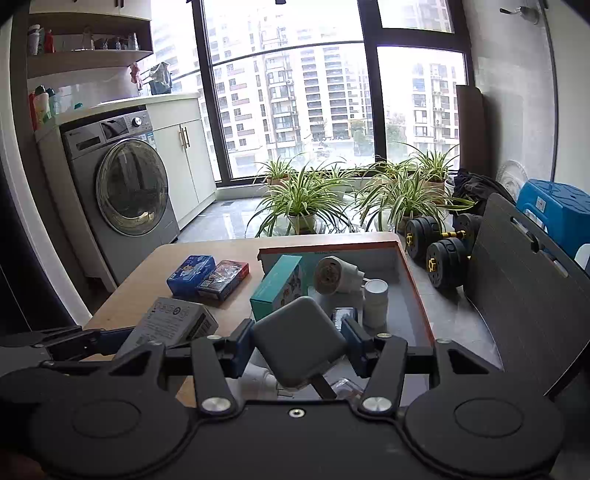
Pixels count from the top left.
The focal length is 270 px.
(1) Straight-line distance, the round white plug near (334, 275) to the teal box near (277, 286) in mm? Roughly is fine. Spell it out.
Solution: ninety-three millimetres
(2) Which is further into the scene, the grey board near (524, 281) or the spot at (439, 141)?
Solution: the spot at (439, 141)
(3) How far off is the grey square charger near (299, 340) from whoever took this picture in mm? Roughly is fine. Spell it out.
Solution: one hundred nineteen millimetres
